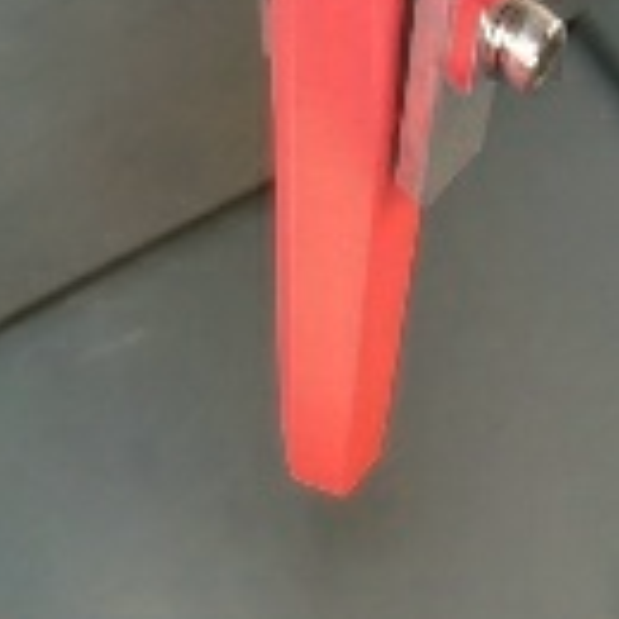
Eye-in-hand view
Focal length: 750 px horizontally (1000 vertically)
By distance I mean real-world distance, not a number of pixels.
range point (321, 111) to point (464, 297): 0.205 m
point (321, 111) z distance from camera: 0.146 m
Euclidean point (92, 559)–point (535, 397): 0.185 m
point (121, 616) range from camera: 0.279 m
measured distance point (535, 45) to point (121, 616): 0.228 m
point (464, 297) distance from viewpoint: 0.337 m
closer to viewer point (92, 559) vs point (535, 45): point (535, 45)
